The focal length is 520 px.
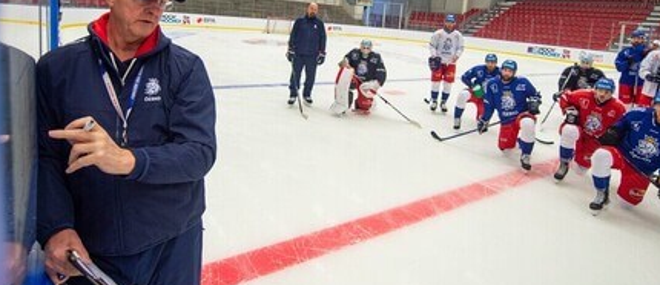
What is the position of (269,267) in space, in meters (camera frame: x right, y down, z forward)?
(-0.31, 0.64, 2.73)

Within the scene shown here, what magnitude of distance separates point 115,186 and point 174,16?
1812 centimetres

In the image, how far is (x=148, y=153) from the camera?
1.26m

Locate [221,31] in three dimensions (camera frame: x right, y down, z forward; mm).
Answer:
(-3724, -3875, 18607)

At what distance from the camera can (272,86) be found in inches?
321

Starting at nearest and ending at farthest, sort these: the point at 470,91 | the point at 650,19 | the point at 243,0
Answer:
the point at 470,91 < the point at 650,19 < the point at 243,0

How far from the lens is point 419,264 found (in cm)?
283

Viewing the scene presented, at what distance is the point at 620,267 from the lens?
9.57ft

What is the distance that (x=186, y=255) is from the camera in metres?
1.58

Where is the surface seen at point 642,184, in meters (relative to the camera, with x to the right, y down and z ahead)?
(2.42, 0.33, 3.86)

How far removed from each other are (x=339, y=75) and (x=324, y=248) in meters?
3.85

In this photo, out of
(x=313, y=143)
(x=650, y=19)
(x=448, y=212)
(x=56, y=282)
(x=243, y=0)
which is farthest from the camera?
(x=243, y=0)

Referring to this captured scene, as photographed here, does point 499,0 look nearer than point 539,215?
No

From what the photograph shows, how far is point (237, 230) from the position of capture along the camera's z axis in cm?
313

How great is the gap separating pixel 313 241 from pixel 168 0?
190 centimetres

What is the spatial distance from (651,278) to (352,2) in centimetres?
2658

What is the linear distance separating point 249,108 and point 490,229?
388cm

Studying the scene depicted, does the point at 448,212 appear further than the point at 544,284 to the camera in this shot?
Yes

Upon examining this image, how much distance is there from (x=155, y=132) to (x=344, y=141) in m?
4.01

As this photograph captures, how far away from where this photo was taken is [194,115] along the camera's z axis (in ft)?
4.60

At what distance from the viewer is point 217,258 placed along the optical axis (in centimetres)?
280

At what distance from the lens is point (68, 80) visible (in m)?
1.30
